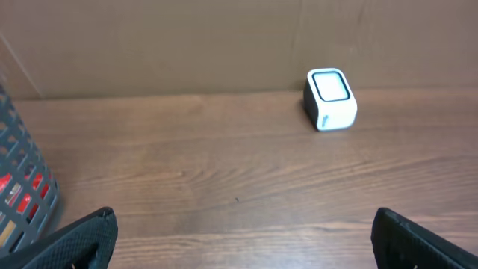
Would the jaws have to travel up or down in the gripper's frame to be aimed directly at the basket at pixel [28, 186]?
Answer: You'd move down.
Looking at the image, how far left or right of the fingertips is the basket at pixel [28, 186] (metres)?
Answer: Close to 0.283 m left.
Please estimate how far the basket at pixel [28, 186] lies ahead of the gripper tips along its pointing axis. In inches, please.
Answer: 7.4 in or so.
